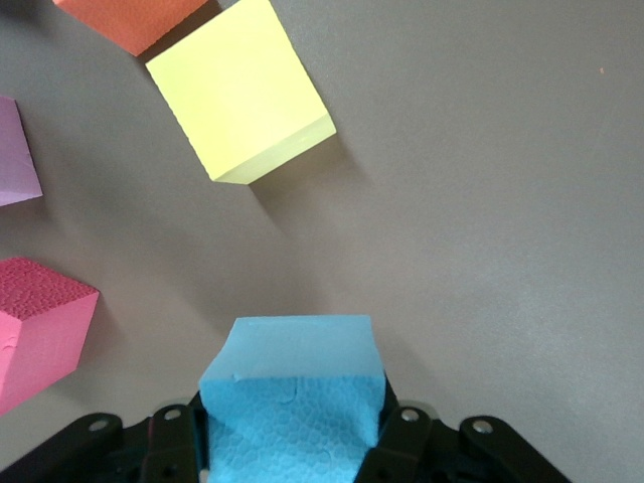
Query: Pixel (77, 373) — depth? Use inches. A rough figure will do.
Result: 10
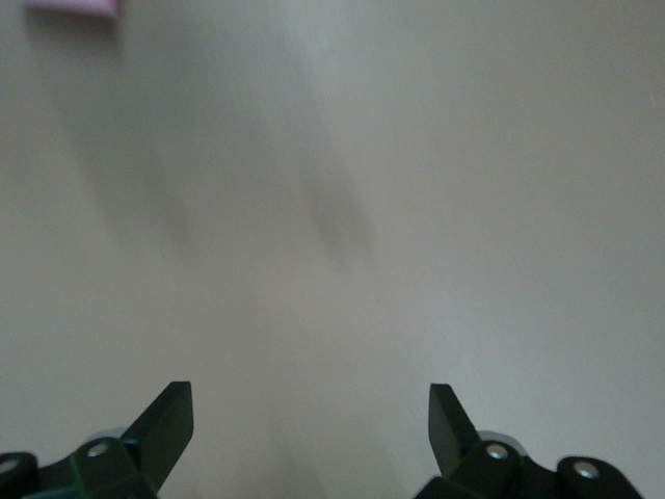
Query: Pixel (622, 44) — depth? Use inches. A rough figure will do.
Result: 10
